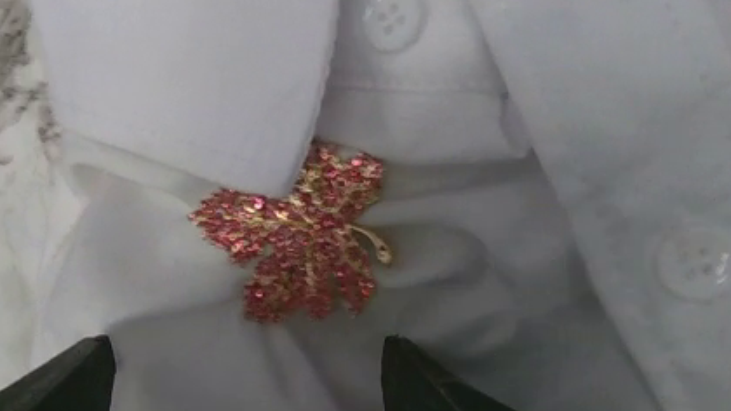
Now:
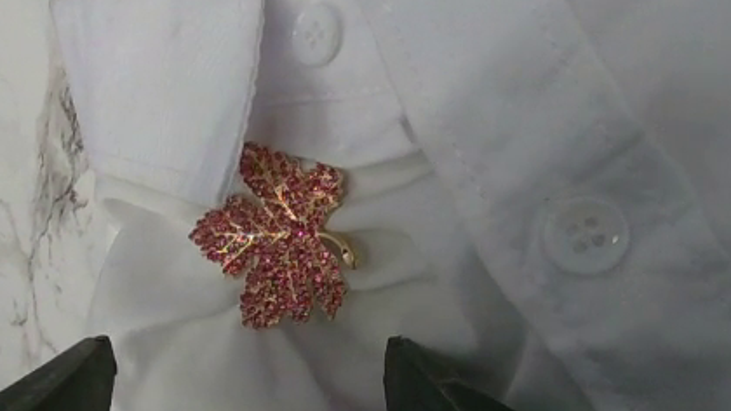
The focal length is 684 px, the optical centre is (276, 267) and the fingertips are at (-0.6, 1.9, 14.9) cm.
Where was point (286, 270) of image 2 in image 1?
[306, 262]
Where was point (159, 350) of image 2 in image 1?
[137, 339]
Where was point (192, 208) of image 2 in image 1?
[198, 185]
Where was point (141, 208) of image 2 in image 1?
[126, 179]
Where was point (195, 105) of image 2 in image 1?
[238, 75]
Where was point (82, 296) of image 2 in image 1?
out of view
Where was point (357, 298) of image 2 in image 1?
[378, 296]
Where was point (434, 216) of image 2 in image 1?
[486, 221]
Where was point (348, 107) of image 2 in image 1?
[418, 100]
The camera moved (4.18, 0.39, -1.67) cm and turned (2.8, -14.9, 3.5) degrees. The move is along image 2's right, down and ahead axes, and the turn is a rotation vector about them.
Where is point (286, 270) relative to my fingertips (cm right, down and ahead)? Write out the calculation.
In image 1: (306, 262)
Lens distortion: small
Without the rotation = (306, 262) rotated by (-2.8, 14.9, -3.5) degrees = (491, 289)
Parallax in x = 491 - 286 = 205 px
Pixels from centre = 491 - 276 = 215 px
Depth = (focal length × move right - pixels from centre × move ahead) / parallax = (684 × 4.18 - 215 × (-1.67)) / 205 = (2859.12 - (-359.05)) / 205 = 3218.17 / 205 = 15.7 cm
Right of the camera = (x - centre x) × depth / focal length = (286 - 276) × 15.7 / 684 = 0.2 cm
Down from the camera = (y - centre y) × depth / focal length = (270 - 267) × 15.7 / 684 = 0.1 cm
From the fingertips = (right, down, depth) - fingertips = (0.2, 0.1, 15.7) - (-0.6, 1.9, 14.9) = (0.8, -1.8, 0.8) cm
Between the fingers? no
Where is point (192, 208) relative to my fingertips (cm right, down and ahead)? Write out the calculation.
In image 1: (198, 185)
Lens distortion: small
Without the rotation = (198, 185) rotated by (-2.8, 14.9, -3.5) degrees = (373, 218)
Parallax in x = 373 - 192 = 181 px
Pixels from centre = 373 - 276 = 97 px
Depth = (focal length × move right - pixels from centre × move ahead) / parallax = (684 × 4.18 - 97 × (-1.67)) / 181 = (2859.12 - (-161.99)) / 181 = 3021.11 / 181 = 16.7 cm
Right of the camera = (x - centre x) × depth / focal length = (192 - 276) × 16.7 / 684 = -2.1 cm
Down from the camera = (y - centre y) × depth / focal length = (208 - 267) × 16.7 / 684 = -1.4 cm
From the fingertips = (right, down, depth) - fingertips = (-2.1, -1.4, 16.7) - (-0.6, 1.9, 14.9) = (-1.5, -3.3, 1.8) cm
Between the fingers? no
